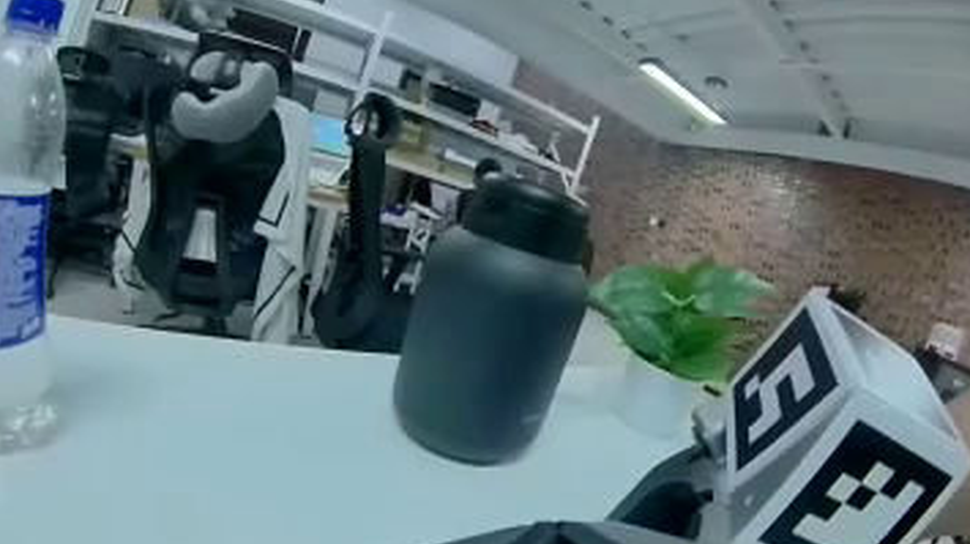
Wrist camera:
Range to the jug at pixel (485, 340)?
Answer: 28.6 centimetres
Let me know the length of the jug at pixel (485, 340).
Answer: 21.7 centimetres
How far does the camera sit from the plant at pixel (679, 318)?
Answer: 45.6 centimetres
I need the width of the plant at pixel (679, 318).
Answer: 12.5 centimetres
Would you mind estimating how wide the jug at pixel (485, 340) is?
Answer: 12.4 centimetres
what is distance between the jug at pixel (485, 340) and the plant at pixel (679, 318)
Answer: 25.9 centimetres
